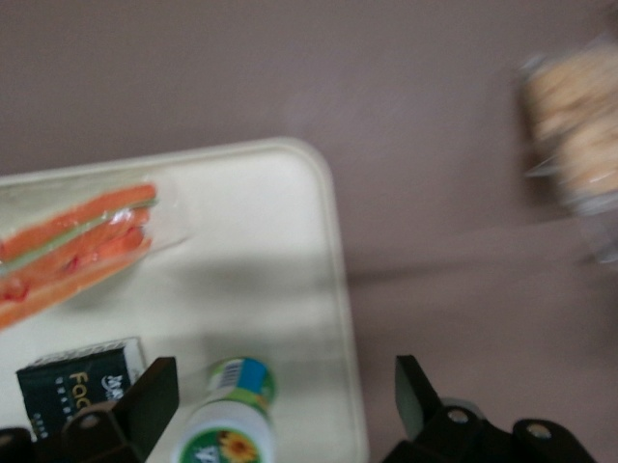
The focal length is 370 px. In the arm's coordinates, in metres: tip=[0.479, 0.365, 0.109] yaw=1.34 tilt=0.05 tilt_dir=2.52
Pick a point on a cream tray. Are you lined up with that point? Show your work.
Cream tray: pixel (270, 251)
Spot straight below the gripper: (298, 291)
Error right in the image: about -0.019 m
Error up in the image: about 0.030 m
Image right, in the arm's axes = (cos(yaw), sin(yaw)) = (cos(1.34), sin(1.34)) = (0.229, 0.973)
Image up, in the arm's axes = (-sin(yaw), cos(yaw)) = (-0.973, 0.229)
Move = error right * image right + error up * image up = -0.019 * (0.229, 0.973) + 0.030 * (-0.973, 0.229) = (-0.034, -0.012) m
Target = tip + move = (0.479, 0.365) + (-0.034, -0.012) = (0.445, 0.353) m
Length of the move = sqrt((-0.034)^2 + (-0.012)^2) = 0.036 m
Lined up (within 0.02 m)? 0.036 >= 0.02, so no
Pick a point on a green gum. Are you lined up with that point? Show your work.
Green gum: pixel (232, 425)
Spot straight below the gripper: (298, 291)
Error right in the image: about -0.034 m
Error up in the image: about -0.053 m
Image right, in the arm's axes = (cos(yaw), sin(yaw)) = (cos(1.34), sin(1.34)) = (0.229, 0.973)
Image up, in the arm's axes = (-sin(yaw), cos(yaw)) = (-0.973, 0.229)
Move = error right * image right + error up * image up = -0.034 * (0.229, 0.973) + (-0.053) * (-0.973, 0.229) = (0.044, -0.045) m
Target = tip + move = (0.479, 0.365) + (0.044, -0.045) = (0.523, 0.320) m
Length of the move = sqrt(0.044^2 + (-0.045)^2) = 0.063 m
Lined up (within 0.02 m)? 0.063 >= 0.02, so no
